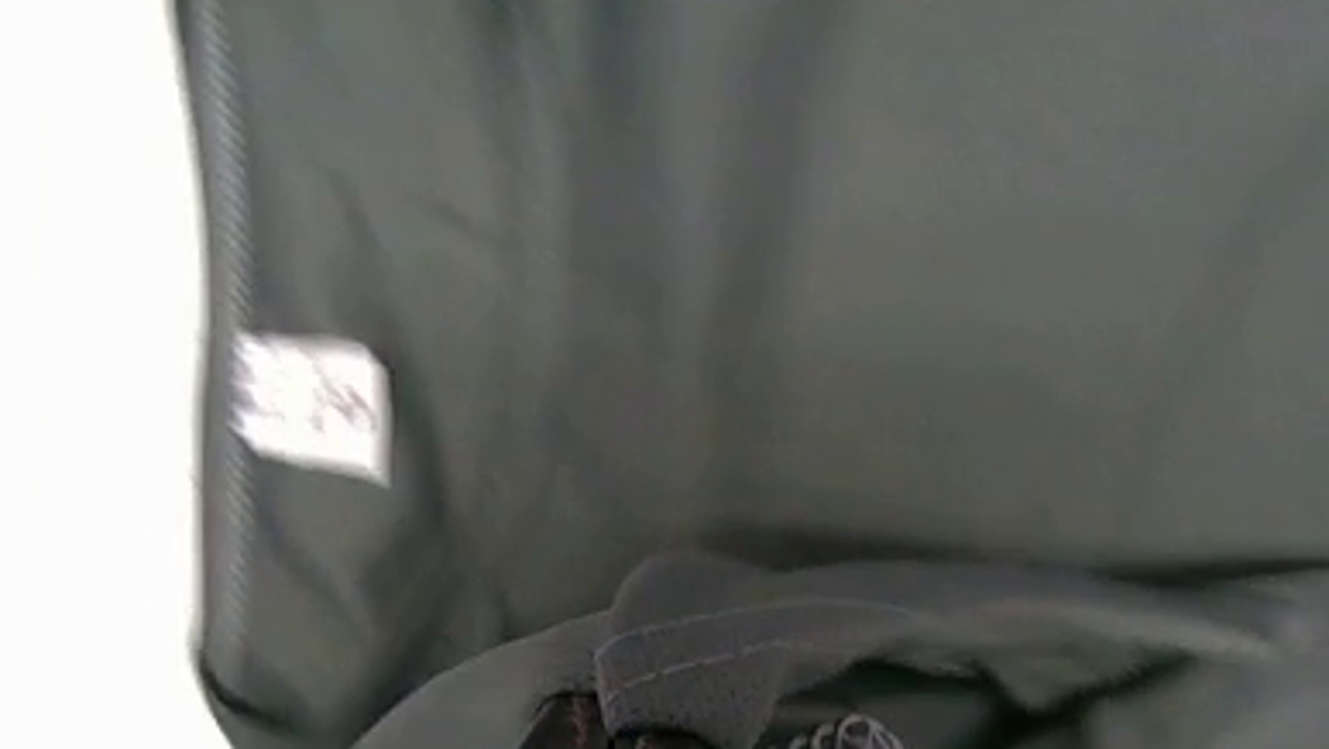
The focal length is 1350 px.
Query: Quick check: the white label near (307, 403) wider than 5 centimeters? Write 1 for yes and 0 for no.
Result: 0
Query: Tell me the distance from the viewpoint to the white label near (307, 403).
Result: About 255 millimeters.
